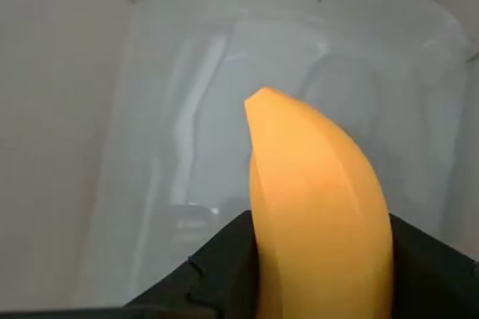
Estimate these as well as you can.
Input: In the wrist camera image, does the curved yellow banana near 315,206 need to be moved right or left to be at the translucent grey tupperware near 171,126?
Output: left
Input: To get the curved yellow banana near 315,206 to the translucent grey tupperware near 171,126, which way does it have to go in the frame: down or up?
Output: up
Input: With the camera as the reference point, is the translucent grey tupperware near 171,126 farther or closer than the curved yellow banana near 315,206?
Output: farther
